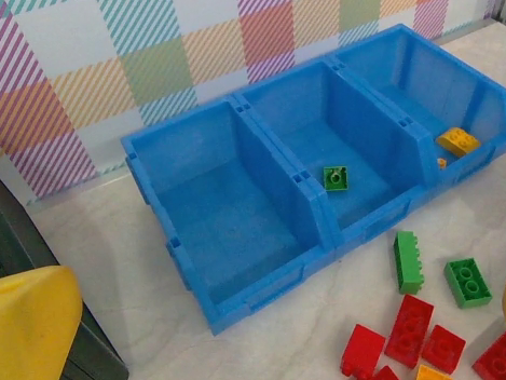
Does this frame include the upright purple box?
No
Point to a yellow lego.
<457, 141>
